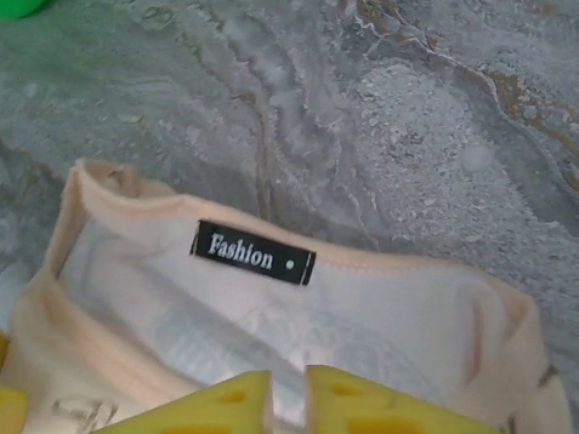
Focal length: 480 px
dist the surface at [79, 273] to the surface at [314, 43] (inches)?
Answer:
About 6.1 inches.
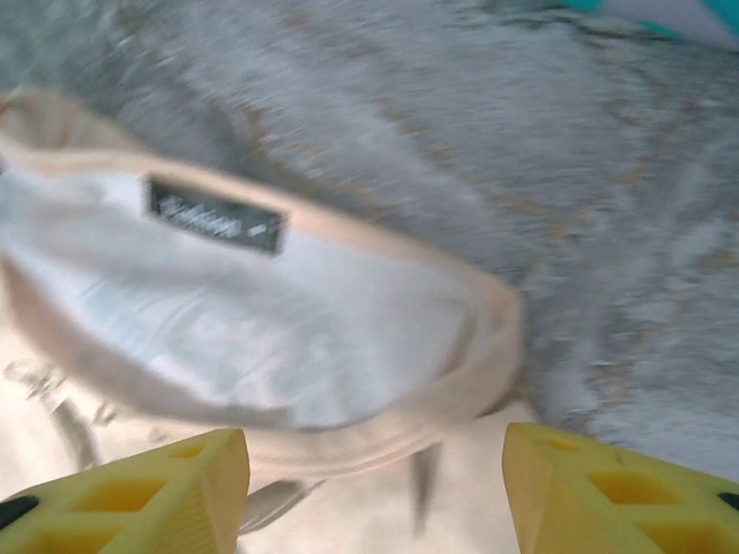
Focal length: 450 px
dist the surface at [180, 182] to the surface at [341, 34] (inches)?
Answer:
About 3.0 inches.
